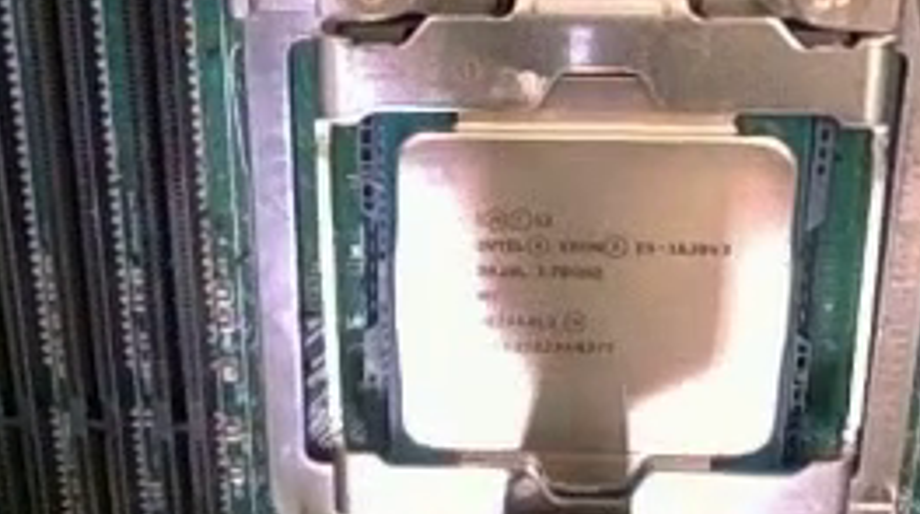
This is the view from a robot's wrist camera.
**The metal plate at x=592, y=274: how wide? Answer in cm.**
4.3cm

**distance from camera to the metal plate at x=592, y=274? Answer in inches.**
Somewhere near 5.9in.

